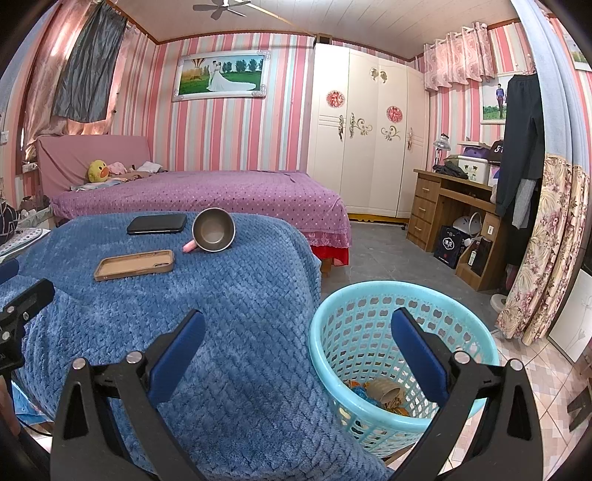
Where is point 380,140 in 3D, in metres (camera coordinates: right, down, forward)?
(0.987, -1.201, 2.365)

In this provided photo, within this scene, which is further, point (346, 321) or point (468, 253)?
point (468, 253)

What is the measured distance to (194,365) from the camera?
175 millimetres

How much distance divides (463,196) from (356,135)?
54.89 inches

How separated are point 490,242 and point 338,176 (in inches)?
68.96

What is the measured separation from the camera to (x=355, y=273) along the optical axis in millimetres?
1447

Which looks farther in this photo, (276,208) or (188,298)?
(276,208)

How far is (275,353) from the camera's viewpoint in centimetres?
20.1

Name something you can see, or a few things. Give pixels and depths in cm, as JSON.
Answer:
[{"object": "blue-blanketed table", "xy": [222, 315], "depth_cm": 24.3}, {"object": "turquoise plastic basket", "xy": [374, 345], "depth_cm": 36.2}, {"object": "wooden desk", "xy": [455, 214], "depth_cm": 173.8}]

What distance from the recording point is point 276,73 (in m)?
2.447

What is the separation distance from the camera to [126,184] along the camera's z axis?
4.779 feet

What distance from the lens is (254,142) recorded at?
2.794 meters

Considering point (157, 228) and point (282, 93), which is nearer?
point (157, 228)

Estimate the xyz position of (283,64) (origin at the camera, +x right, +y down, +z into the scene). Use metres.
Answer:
(-0.180, -2.418, 2.404)

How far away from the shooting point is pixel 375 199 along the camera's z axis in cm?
261.0

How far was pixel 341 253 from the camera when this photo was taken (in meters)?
1.219

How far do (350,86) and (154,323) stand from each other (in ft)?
9.112

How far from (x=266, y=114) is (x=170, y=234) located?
2.780 meters
